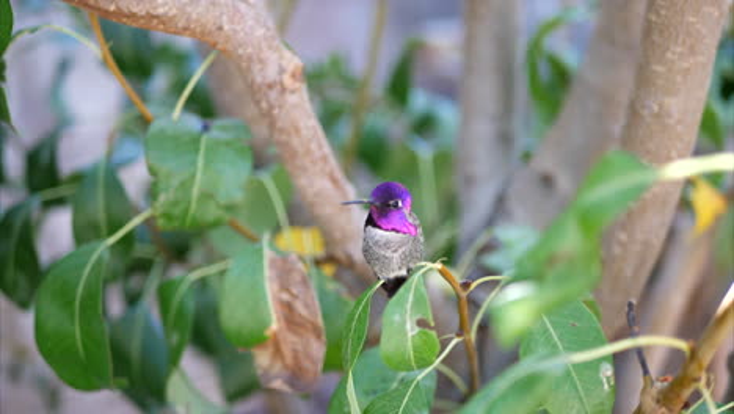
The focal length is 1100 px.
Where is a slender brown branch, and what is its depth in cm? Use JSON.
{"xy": [465, 325], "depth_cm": 63.0}
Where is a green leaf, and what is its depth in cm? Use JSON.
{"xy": [570, 246], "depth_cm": 45.6}
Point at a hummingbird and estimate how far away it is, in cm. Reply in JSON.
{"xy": [391, 234], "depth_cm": 56.0}
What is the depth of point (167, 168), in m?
0.737
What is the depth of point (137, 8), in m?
0.664
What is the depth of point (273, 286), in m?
0.736
